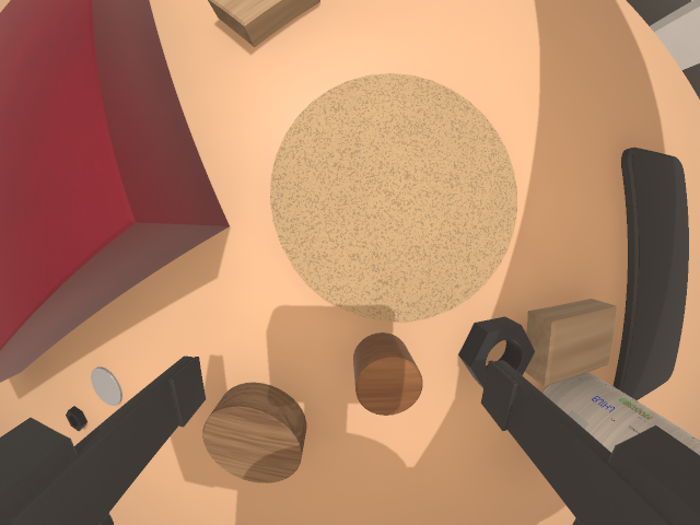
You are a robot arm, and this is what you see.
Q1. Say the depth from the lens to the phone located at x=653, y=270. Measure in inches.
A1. roughly 4.3 inches

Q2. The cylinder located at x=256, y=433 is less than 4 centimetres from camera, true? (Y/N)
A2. N

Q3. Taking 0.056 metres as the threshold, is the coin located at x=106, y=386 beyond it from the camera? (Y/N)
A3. Y

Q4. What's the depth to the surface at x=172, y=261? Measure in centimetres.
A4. roughly 11.0 centimetres

